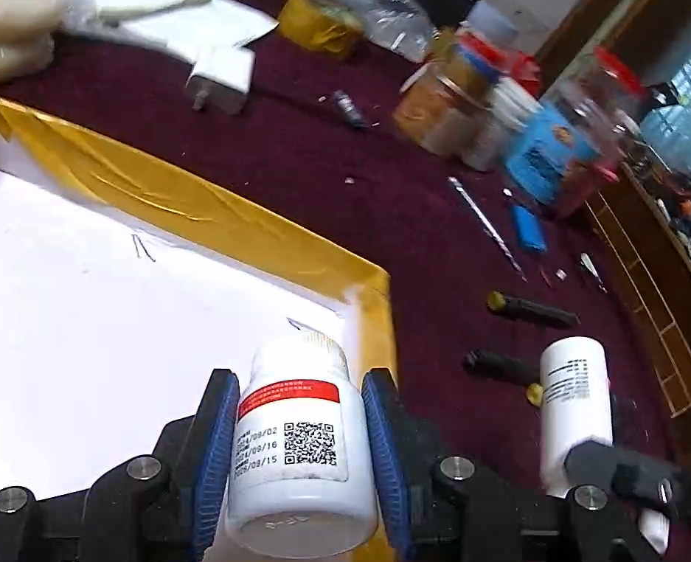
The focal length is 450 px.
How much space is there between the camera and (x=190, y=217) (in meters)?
0.20

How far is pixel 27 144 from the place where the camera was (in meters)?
0.17

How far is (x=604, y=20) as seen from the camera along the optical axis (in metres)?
1.29

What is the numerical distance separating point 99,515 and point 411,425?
0.209 ft

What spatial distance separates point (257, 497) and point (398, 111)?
44.8 cm

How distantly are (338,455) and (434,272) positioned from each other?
10.39 inches

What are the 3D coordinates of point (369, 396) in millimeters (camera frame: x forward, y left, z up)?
(107, -6, -28)

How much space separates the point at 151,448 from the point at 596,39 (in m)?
1.80

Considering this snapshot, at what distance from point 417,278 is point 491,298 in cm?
7.2

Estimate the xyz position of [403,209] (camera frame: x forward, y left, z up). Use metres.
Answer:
(0.370, -0.048, 0.059)

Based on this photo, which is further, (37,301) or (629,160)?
(629,160)

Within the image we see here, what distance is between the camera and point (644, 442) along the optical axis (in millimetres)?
397

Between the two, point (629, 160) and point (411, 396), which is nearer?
point (411, 396)

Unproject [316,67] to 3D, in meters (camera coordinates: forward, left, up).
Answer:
(0.454, 0.028, 0.231)

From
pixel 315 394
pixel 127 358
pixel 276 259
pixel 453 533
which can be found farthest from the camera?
pixel 276 259

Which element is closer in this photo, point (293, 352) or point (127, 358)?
point (293, 352)

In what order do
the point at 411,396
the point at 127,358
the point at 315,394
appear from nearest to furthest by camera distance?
the point at 315,394 < the point at 127,358 < the point at 411,396

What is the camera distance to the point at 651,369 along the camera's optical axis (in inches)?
19.50

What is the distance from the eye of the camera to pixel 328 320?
236 millimetres

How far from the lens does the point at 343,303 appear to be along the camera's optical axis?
238 mm

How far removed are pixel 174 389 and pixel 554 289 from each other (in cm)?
41.0

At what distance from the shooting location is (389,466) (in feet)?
0.28

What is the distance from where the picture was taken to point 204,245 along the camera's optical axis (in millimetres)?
214
